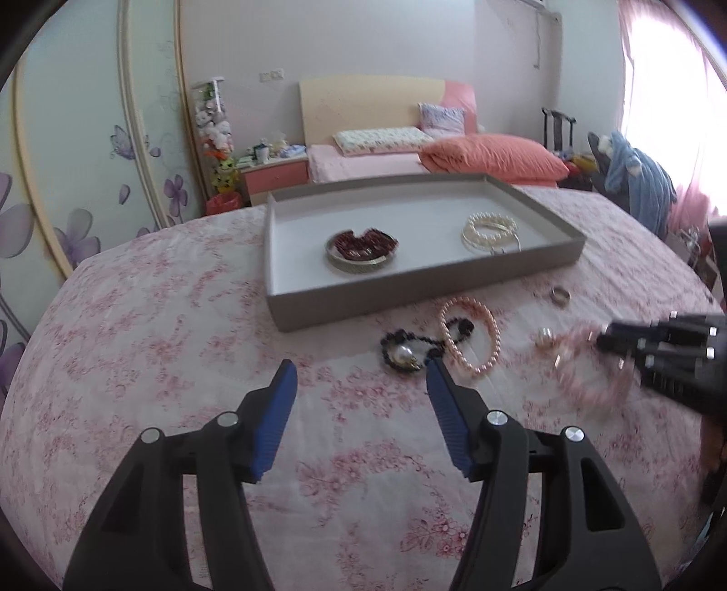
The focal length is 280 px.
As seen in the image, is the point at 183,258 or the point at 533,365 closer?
the point at 533,365

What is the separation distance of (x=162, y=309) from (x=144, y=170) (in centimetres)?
137.5

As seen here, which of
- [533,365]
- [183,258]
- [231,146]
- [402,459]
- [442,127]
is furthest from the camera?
[442,127]

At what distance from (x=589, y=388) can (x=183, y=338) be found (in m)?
0.309

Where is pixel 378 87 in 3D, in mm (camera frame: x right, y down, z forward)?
(124, -1589, 1692)

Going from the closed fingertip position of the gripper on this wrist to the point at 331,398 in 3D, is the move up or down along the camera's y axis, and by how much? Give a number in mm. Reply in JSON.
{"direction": "down", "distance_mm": 24}

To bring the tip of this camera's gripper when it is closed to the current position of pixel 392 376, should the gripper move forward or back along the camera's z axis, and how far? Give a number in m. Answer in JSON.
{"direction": "forward", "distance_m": 0.036}

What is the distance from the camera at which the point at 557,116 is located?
1.657 metres

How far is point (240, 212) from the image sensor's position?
366 millimetres

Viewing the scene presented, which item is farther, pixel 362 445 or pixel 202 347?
pixel 202 347

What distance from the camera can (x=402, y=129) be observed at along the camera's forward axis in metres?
1.845

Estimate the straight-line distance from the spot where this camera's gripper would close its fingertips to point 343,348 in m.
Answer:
0.054

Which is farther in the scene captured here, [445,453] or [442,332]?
[442,332]

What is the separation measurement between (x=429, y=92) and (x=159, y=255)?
2.313 meters

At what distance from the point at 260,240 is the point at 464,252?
220 millimetres

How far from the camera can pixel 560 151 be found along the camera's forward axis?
1.769 metres

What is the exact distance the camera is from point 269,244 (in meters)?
0.235

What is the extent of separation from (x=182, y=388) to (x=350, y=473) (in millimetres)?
125

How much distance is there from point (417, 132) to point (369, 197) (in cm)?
185.2

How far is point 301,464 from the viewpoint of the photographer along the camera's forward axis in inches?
4.90

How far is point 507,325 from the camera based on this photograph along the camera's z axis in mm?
191

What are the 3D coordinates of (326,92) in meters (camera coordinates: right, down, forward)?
(-0.267, -1.498, 1.639)

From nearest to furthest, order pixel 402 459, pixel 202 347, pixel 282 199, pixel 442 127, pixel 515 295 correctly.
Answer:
pixel 402 459
pixel 202 347
pixel 515 295
pixel 282 199
pixel 442 127

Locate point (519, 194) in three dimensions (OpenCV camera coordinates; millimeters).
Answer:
(216, -141, 323)

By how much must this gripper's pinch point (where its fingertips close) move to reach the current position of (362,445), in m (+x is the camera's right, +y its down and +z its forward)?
(0.000, 0.044, 0.003)

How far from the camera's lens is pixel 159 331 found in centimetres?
19.6

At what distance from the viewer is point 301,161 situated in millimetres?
1694
